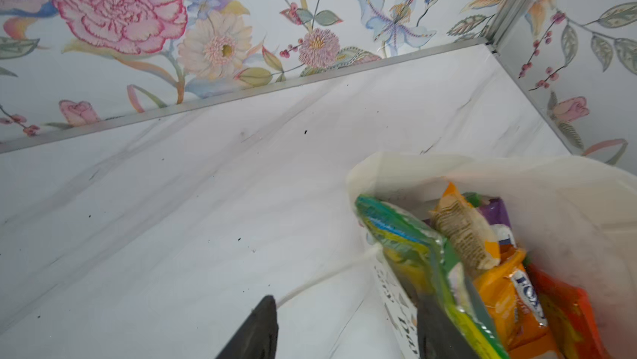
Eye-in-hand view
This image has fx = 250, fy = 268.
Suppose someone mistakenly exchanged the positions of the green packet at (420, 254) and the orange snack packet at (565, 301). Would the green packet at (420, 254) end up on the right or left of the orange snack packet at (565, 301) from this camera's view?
Right.
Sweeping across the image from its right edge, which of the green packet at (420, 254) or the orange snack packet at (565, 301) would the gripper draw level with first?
The orange snack packet.
